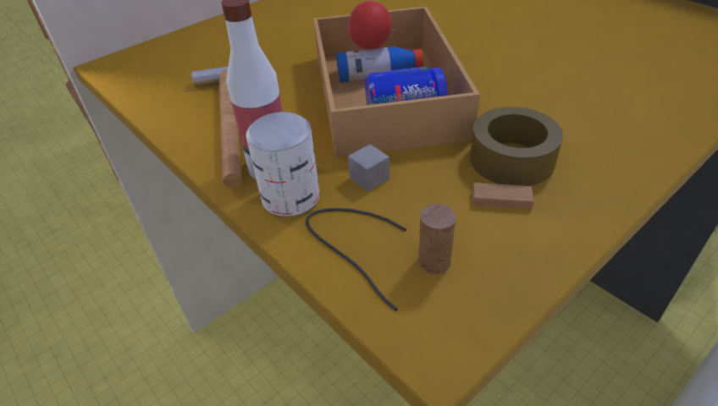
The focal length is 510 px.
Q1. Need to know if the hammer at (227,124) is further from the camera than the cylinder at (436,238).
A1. yes

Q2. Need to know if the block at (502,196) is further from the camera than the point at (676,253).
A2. no

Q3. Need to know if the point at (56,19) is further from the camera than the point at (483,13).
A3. no

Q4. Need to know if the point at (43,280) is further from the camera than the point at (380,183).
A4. yes

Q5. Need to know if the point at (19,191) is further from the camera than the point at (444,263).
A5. yes

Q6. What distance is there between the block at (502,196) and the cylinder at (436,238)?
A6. approximately 5.8 inches

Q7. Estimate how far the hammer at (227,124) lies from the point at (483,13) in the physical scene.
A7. approximately 23.6 inches

